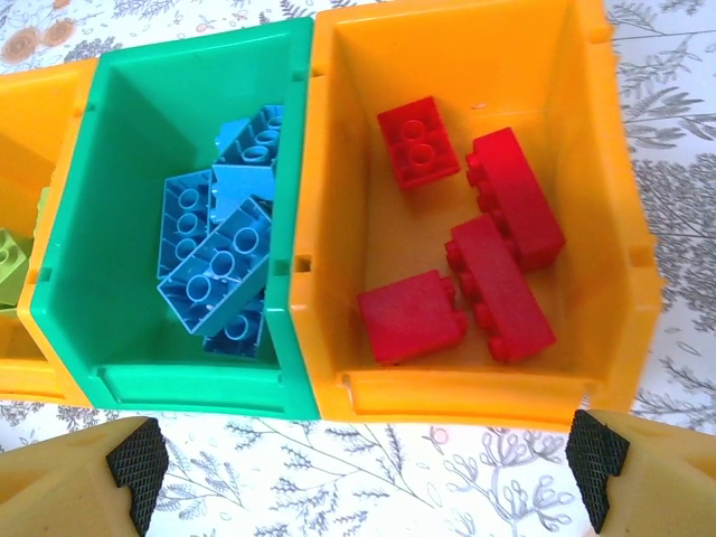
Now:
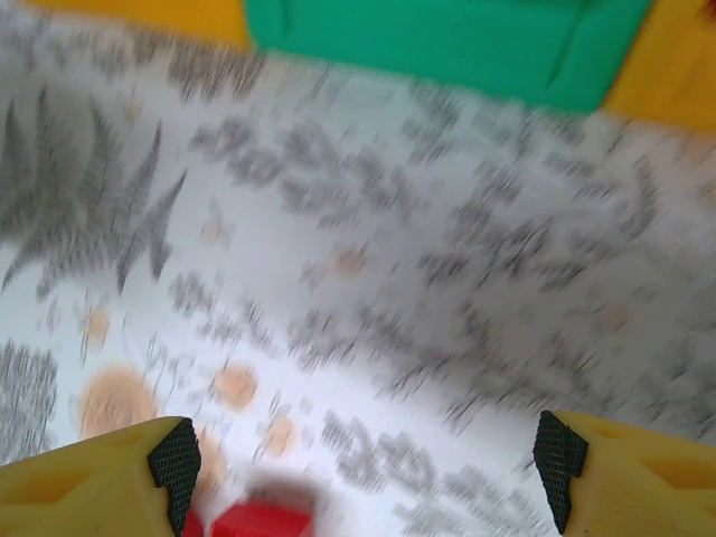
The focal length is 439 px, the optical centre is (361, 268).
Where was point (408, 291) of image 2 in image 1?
out of view
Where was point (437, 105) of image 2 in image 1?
hidden
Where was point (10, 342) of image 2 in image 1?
out of view
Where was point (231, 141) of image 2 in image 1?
hidden
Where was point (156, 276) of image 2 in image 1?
out of view
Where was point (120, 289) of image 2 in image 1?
out of view
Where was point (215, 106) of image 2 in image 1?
hidden
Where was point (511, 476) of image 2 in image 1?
out of view
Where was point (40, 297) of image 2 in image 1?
out of view
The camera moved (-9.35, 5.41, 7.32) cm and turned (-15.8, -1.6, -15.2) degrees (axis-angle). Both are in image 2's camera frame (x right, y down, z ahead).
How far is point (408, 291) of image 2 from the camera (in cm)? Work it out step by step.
Same point in image 1: out of view, so can't triangulate
Depth by eye ≈ 16.8 cm
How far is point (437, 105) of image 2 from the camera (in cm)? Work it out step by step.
Same point in image 1: hidden, so can't triangulate
Depth by eye ≈ 17.2 cm
